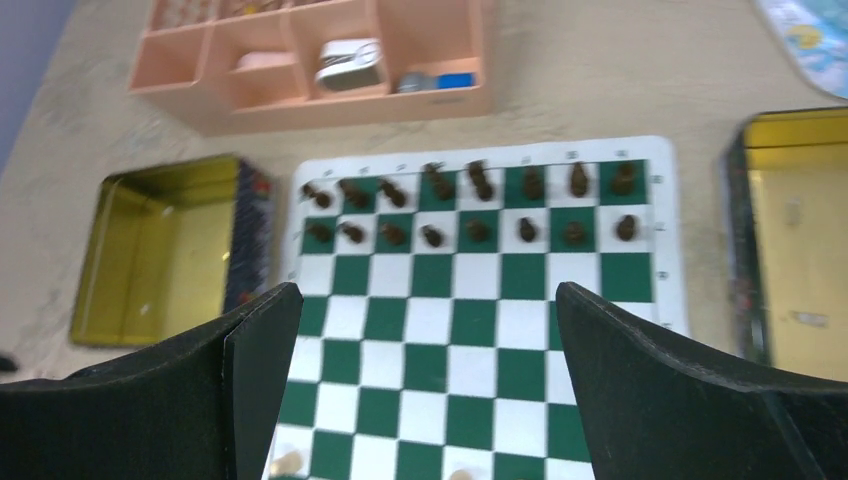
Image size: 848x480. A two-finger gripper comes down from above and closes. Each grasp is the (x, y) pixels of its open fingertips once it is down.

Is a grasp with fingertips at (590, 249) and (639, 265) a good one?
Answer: No

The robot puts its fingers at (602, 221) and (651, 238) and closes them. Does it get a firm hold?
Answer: Yes

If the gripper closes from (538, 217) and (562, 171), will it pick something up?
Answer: No

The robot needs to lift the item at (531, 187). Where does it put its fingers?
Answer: [[510, 194], [554, 184]]

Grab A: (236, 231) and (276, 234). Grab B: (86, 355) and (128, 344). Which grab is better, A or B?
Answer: A

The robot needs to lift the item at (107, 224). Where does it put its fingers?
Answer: [[191, 201], [199, 154]]

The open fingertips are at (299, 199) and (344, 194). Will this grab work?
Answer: Yes

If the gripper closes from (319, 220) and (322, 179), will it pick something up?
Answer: Yes

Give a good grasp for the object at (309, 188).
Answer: [[319, 216], [320, 183]]

